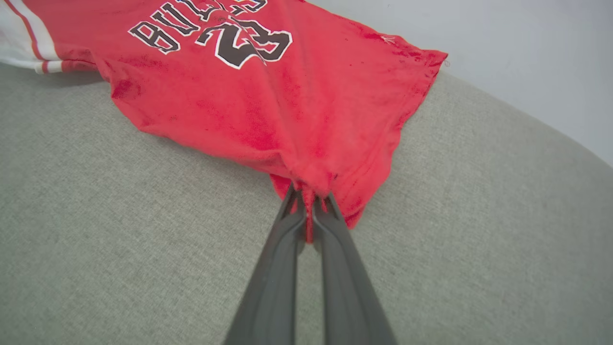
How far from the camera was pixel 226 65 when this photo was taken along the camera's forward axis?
0.209 metres

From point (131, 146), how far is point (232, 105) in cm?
8.2

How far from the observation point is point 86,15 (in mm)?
236

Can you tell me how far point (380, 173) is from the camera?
18.1 centimetres

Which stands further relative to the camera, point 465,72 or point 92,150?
point 465,72

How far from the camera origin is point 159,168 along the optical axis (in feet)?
0.554

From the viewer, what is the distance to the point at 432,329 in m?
0.146

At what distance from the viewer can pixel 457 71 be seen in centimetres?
43.7

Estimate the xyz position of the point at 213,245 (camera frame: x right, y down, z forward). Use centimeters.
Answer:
(-6.0, 5.0, 15.1)

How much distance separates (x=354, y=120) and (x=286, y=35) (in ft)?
0.419

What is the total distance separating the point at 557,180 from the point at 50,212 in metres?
0.439

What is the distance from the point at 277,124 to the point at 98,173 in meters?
0.133

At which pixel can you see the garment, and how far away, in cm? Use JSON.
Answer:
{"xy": [268, 95], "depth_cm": 19.1}

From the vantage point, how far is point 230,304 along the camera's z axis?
138 millimetres

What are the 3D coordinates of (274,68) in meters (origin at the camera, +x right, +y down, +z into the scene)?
(-0.030, -0.096, 0.222)

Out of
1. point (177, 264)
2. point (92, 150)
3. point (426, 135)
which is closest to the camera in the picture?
point (177, 264)

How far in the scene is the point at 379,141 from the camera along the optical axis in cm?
19.9
